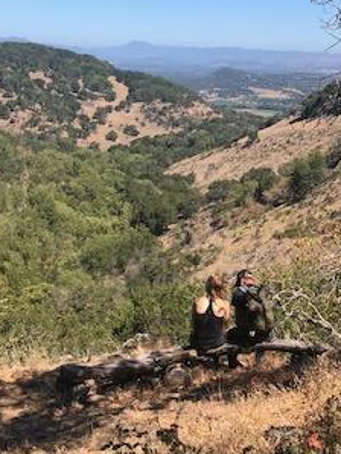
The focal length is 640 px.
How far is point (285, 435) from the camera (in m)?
5.785
